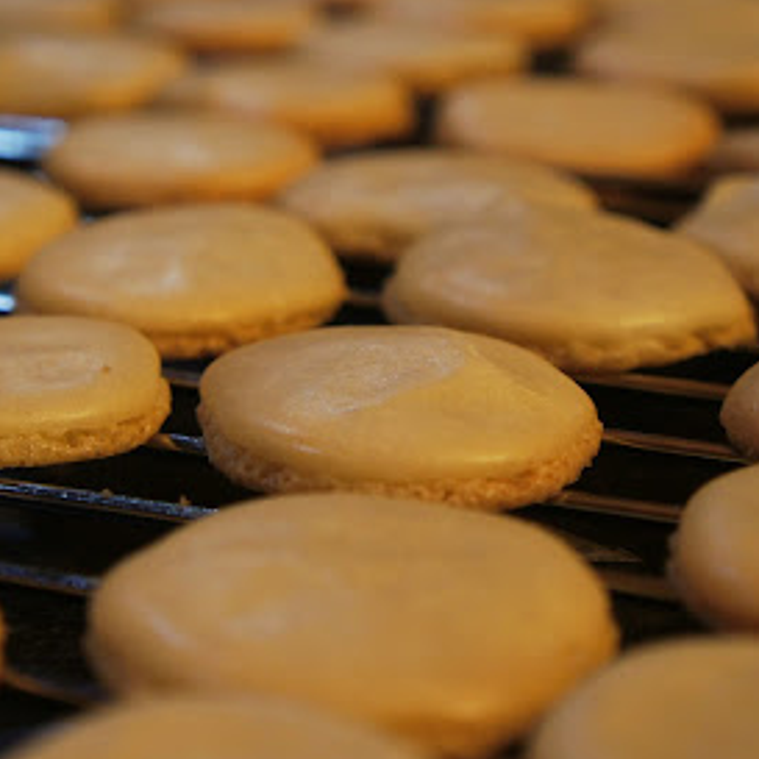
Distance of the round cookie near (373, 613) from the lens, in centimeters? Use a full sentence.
Seen from the camera, the round cookie near (373, 613) lies at a depth of 19.2 centimeters.
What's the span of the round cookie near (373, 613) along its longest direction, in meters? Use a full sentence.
Judging from the image, the round cookie near (373, 613) is about 0.044 meters long.
